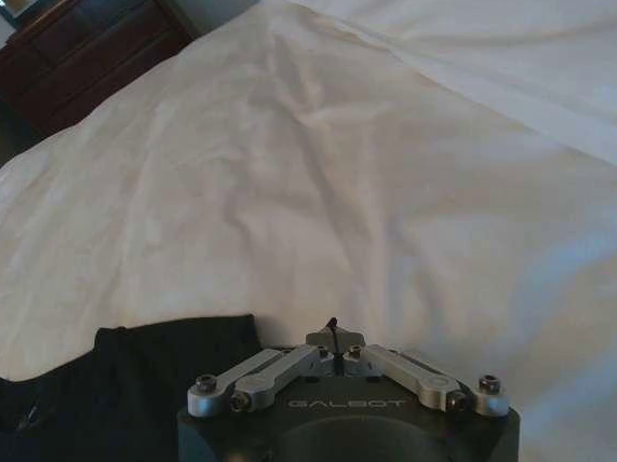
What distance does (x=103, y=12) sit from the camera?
7.745ft

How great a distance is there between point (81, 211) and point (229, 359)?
20.10 inches

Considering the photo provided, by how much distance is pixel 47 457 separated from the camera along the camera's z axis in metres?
0.355

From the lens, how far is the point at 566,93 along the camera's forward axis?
0.924 feet

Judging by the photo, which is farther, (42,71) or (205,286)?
(42,71)

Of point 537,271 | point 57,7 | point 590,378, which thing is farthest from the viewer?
point 57,7

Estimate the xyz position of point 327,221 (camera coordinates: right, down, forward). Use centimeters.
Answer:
(1.7, -0.8, 38.2)

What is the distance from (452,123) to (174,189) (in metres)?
0.359

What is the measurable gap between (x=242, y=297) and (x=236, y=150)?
0.796 ft

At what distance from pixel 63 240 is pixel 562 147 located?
0.677 metres

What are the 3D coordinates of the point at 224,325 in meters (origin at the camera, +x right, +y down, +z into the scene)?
(-0.073, 0.081, 0.363)

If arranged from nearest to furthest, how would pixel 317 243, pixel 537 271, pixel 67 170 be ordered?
pixel 537 271 → pixel 317 243 → pixel 67 170

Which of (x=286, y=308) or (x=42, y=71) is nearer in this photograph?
(x=286, y=308)

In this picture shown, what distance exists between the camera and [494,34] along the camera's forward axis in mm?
338

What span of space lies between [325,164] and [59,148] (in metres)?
0.934

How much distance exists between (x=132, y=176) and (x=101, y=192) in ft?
0.236

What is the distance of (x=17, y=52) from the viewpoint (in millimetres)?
2384

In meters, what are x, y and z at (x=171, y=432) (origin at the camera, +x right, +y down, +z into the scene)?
(-0.103, 0.151, 0.312)

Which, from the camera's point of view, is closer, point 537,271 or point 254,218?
point 537,271

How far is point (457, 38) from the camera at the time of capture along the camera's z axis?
1.227ft

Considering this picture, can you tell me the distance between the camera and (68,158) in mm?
977

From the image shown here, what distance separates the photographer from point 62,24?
2.351 meters

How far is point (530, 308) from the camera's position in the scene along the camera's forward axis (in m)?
0.243
